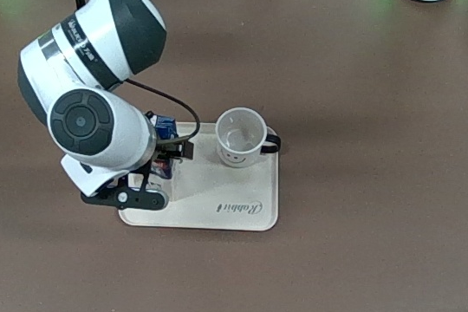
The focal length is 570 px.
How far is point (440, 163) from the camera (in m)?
1.131
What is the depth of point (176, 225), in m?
1.097
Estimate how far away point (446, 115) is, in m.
1.168
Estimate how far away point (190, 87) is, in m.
1.201
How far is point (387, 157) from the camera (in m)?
1.136
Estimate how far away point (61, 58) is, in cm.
62.3
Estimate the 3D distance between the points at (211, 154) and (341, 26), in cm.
41.8
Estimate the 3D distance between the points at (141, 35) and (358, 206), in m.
0.649
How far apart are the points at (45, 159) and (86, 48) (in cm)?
57.1
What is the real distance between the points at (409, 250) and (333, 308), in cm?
18.7
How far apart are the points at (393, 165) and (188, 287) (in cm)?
47.0
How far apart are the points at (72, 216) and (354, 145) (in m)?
0.577
